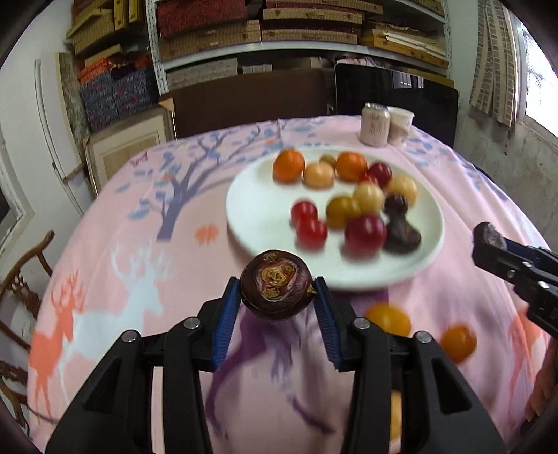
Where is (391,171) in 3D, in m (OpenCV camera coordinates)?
(0.173, -0.087, 0.278)

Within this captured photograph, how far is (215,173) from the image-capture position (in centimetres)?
35.1

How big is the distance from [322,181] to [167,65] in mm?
1137

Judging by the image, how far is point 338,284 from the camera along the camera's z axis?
0.477ft

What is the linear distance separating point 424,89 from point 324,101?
0.90m

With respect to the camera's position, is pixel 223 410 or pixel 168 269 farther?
pixel 168 269

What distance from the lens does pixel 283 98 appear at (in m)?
0.97

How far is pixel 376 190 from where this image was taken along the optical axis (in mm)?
218

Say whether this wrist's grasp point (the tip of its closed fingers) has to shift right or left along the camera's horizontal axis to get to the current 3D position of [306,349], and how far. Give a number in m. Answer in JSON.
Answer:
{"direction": "right", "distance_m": 0.024}

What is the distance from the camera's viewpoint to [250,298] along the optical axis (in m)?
0.11

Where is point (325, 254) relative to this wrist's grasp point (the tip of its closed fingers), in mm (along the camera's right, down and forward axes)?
(48, -12, 71)

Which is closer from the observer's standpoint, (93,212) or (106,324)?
(106,324)

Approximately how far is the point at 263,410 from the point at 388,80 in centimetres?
135.4

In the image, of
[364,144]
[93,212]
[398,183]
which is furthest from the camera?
[364,144]

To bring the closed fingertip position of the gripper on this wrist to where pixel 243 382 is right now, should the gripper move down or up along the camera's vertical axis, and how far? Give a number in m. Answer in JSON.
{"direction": "down", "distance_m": 0.078}

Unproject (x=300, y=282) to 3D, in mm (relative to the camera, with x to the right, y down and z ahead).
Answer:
(13, 27, 109)

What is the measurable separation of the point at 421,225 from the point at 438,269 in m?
0.06

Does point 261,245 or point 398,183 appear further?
point 398,183

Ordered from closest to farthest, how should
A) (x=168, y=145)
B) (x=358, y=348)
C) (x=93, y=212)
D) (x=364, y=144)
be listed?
(x=358, y=348) < (x=93, y=212) < (x=364, y=144) < (x=168, y=145)

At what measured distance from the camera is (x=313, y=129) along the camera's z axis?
1.588 feet

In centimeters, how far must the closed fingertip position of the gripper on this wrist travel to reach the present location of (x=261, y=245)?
7.2

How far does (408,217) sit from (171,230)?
0.30m

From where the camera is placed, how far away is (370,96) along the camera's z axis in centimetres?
91.3

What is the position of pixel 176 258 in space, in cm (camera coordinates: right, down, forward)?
(-11.1, 3.2, 22.1)

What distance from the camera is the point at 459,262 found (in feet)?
0.59

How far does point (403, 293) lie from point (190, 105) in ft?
3.87

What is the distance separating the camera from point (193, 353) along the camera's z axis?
2.43 inches
